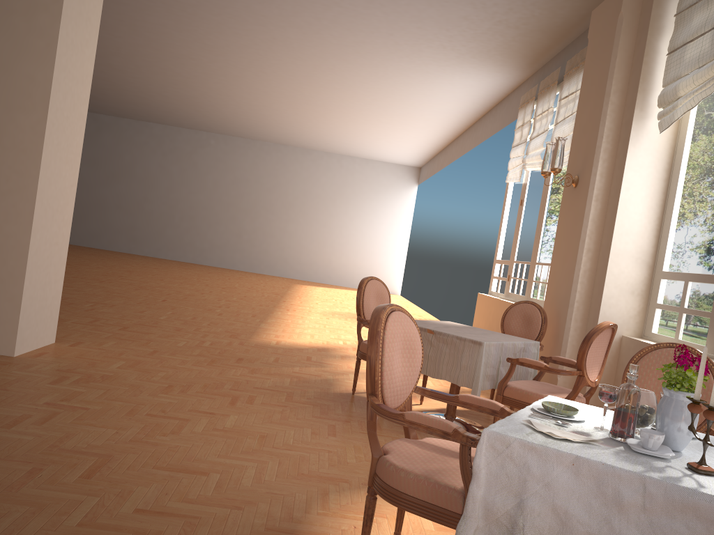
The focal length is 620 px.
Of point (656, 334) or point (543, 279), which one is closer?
point (656, 334)

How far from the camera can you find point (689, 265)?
417 cm

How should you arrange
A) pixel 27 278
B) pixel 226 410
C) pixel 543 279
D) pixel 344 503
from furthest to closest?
pixel 543 279
pixel 27 278
pixel 226 410
pixel 344 503

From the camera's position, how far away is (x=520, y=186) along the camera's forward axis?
27.1 feet

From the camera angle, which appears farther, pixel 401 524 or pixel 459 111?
pixel 459 111

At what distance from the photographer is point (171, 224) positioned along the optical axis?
18759 mm

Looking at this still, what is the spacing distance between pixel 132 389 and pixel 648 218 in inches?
151

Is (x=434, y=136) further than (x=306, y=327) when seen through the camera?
Yes

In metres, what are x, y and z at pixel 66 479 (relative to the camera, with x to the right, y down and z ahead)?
(-1.18, 0.84, 2.52)

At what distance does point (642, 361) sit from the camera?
2.66m

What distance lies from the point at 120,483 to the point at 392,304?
1.37 m

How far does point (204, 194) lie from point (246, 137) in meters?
2.13

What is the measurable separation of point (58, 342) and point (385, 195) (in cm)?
1472

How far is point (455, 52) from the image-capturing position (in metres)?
8.41

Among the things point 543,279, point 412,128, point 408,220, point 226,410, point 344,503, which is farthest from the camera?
point 408,220

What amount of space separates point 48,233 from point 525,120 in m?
6.17

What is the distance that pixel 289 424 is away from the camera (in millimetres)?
3769

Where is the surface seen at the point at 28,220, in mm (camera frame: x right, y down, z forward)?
(-2289, -380, 4305)

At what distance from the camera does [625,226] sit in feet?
15.0

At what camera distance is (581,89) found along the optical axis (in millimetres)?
5236

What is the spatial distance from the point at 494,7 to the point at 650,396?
5.98 metres

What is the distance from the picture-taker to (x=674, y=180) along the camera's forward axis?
4.51 m

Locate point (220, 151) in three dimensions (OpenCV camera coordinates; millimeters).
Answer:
(-4130, -3746, 18735)
